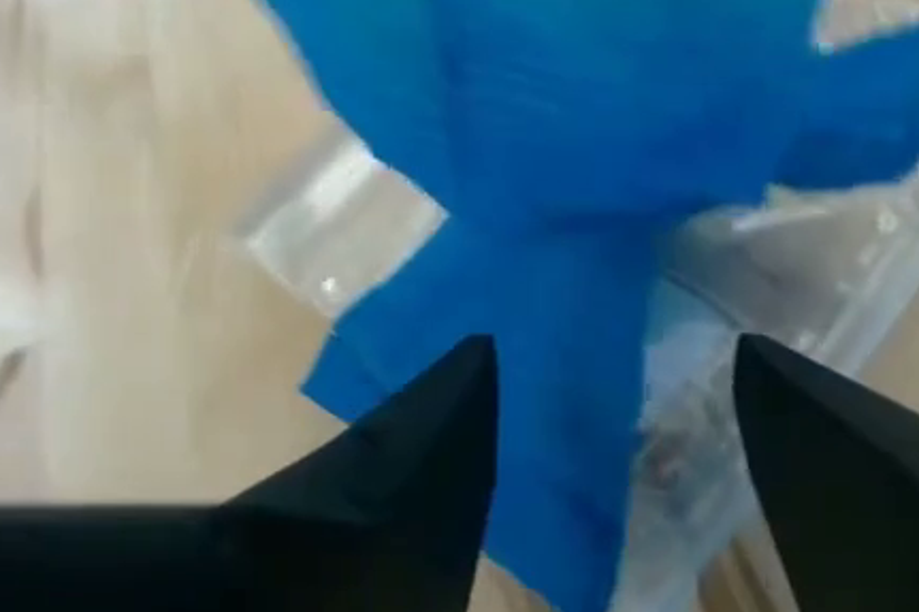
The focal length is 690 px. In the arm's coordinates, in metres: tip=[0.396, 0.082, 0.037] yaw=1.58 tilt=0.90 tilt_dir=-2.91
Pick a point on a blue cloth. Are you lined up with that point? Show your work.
Blue cloth: pixel (563, 404)
Going straight down, the gripper lands at: (662, 434)
Error right in the image ~ -0.020 m
Error up in the image ~ 0.006 m
Image right, in the arm's axes = (cos(yaw), sin(yaw)) = (cos(1.58), sin(1.58)) = (-0.009, 1.000)
Image up, in the arm's axes = (-sin(yaw), cos(yaw)) = (-1.000, -0.009)
Move = error right * image right + error up * image up = -0.020 * (-0.009, 1.000) + 0.006 * (-1.000, -0.009) = (-0.006, -0.020) m
New position = tip + move = (0.396, 0.082) + (-0.006, -0.020) = (0.390, 0.062) m
Distance to move = sqrt((-0.006)**2 + (-0.020)**2) = 0.021 m
Lined up (within 0.02 m)? 0.021 >= 0.02, so no
